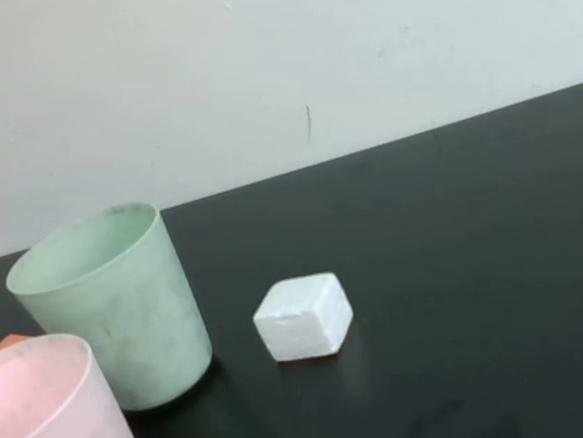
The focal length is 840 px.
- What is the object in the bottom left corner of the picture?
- It is a light pink cup, only partly in view.
- For this image, determine the depth of point 108,255. No need to be exact. Tell me briefly.
- 445 millimetres.
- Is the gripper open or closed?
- Can't tell; no gripper is clearly visible.
- Find the distance between point 480,6 and the white cube at 305,316. No need to be exact. Tell me briefly.
- 278 millimetres
- farther from camera: point 72,130 or point 344,9? Answer in a sentence.
- Point 72,130 is farther.
- Pick the nearer of the white cube at 305,316 and point 18,69. Tell me briefly.
- The white cube at 305,316, by the look of it.
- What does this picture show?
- A pale green cup, a partly visible pink cup and a white block are on a black surface in front of a pale wall.
